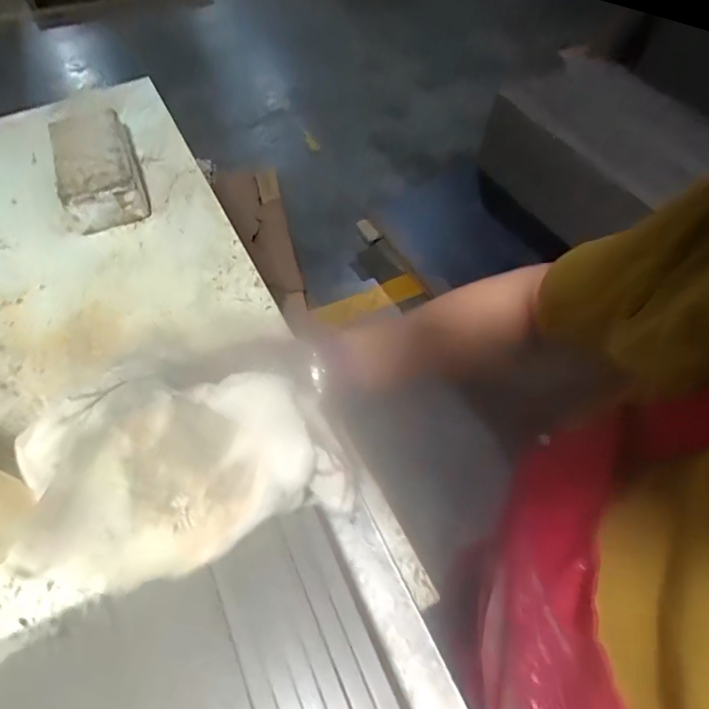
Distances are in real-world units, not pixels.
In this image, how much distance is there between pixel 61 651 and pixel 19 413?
307 mm

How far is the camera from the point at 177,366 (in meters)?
0.569

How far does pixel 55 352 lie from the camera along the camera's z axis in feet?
1.922

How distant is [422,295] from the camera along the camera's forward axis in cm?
165.1

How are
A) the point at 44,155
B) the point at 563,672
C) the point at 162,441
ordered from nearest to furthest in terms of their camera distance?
the point at 563,672 → the point at 162,441 → the point at 44,155

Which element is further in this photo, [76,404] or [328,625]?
[328,625]

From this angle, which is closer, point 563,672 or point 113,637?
point 563,672

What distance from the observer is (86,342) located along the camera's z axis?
590 mm

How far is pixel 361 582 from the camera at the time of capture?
42.2 cm

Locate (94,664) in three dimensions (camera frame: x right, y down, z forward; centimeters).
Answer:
(-18.5, 22.1, 33.1)

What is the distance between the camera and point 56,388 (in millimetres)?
560

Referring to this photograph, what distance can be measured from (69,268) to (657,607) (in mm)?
743

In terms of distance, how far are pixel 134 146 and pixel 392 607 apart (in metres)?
0.846

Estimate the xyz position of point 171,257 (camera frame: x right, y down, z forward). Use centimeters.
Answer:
(-26.8, -14.2, 68.0)

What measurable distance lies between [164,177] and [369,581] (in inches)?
27.19

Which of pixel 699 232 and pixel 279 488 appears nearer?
pixel 699 232

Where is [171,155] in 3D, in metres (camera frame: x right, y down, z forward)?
(-0.314, -0.342, 0.797)

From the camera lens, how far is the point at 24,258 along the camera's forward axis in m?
0.674

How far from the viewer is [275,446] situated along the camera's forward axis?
1.104ft

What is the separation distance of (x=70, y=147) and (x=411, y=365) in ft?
2.123

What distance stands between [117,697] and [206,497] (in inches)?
5.91

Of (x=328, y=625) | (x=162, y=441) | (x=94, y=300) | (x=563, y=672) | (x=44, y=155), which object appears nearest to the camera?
(x=563, y=672)

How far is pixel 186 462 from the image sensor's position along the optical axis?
1.057 feet
